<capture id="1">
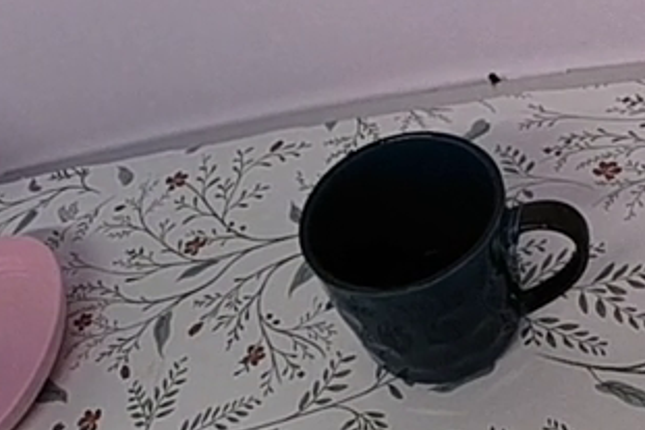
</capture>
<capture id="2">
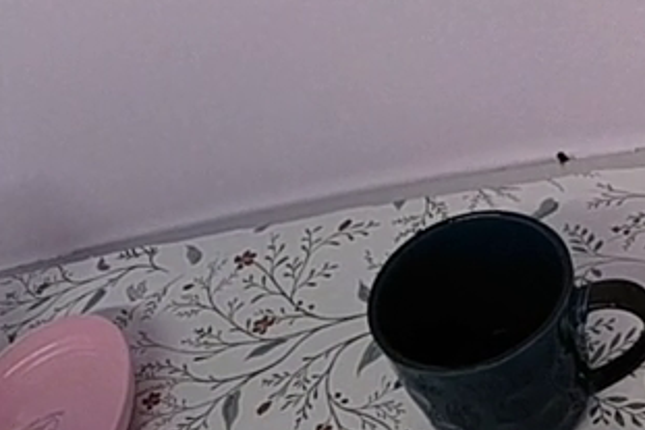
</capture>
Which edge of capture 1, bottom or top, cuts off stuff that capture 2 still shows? top
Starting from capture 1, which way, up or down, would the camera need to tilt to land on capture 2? up
